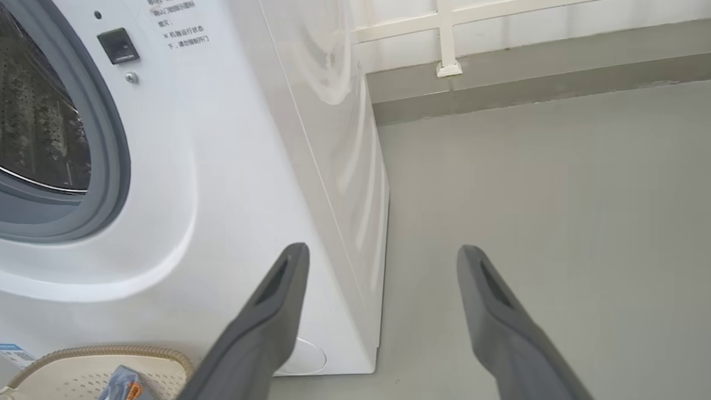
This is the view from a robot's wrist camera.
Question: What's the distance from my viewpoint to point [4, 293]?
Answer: approx. 447 millimeters

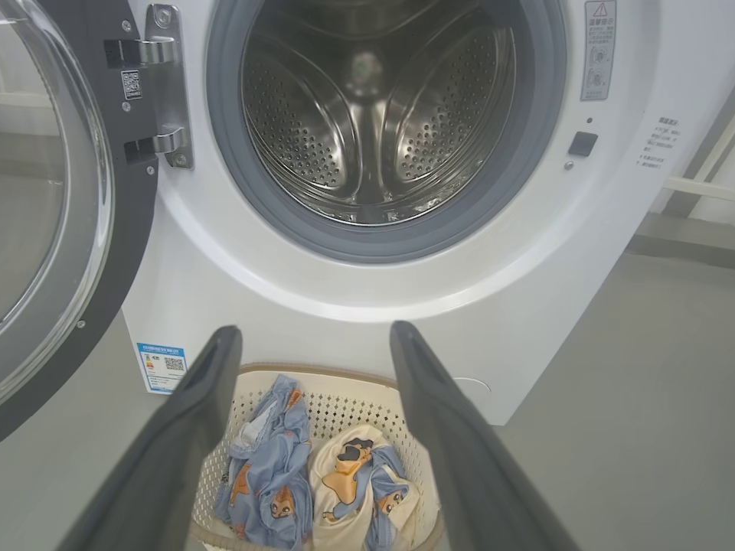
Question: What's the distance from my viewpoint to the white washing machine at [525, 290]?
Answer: approx. 454 millimeters

